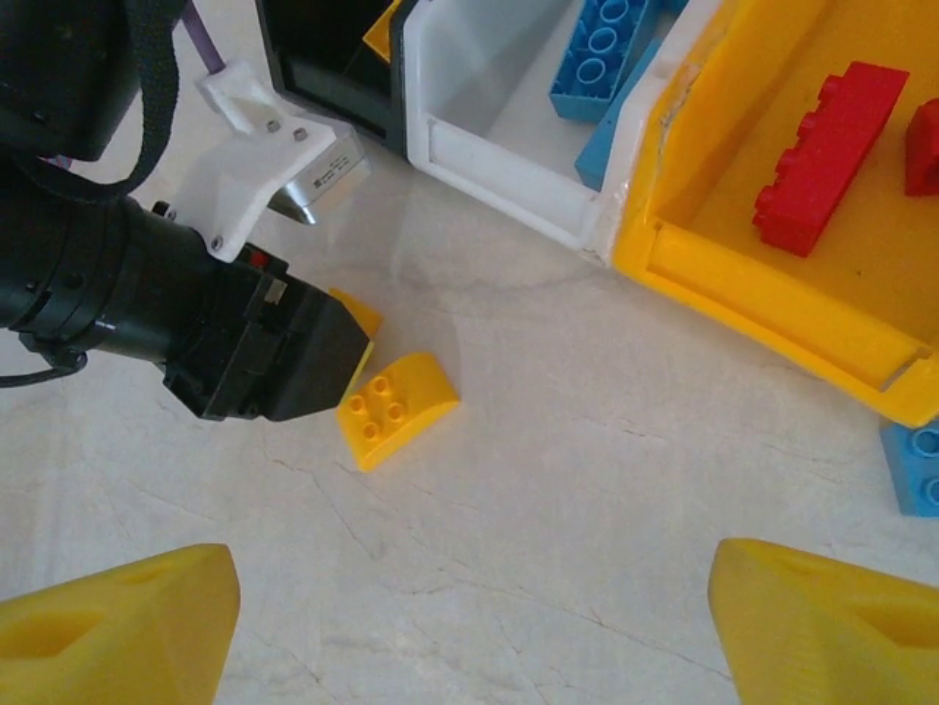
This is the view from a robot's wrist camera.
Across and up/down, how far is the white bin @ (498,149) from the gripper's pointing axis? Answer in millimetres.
13 mm right / 42 mm up.

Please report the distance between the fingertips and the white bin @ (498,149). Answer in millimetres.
205 mm.

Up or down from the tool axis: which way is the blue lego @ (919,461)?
Down.

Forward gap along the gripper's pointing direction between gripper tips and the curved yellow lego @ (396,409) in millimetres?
170 mm.

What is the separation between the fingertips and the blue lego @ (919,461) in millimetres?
178 mm.

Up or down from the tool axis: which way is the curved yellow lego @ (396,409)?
Down.

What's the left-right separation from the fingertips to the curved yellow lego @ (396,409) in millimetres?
34 mm left.

